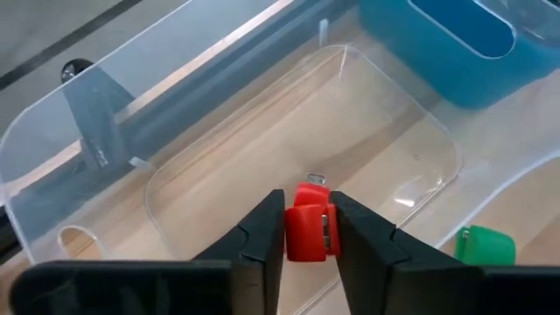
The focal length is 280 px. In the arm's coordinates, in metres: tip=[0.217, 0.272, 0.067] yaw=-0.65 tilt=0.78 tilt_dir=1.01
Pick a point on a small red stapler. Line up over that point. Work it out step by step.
Small red stapler: pixel (308, 231)
Spot straight below the gripper: (308, 209)
Offset right in the image ≈ 0.000 m
Offset up in the image ≈ -0.011 m
Image right, in the arm's axes = (cos(yaw), sin(yaw)) = (cos(-0.65), sin(-0.65)) = (0.796, -0.605)
Image up, in the arm's axes = (-sin(yaw), cos(yaw)) = (0.605, 0.796)
Move = offset right × image right + offset up × image up = 0.000 × (0.796, -0.605) + (-0.011) × (0.605, 0.796) = (-0.007, -0.009) m
Goal = tip + move = (0.217, 0.272) + (-0.007, -0.009) = (0.210, 0.263) m
Length of the move = √((-0.007)² + (-0.009)²) = 0.011 m
Lined up already (within 0.02 m)? 0.011 < 0.02, so yes
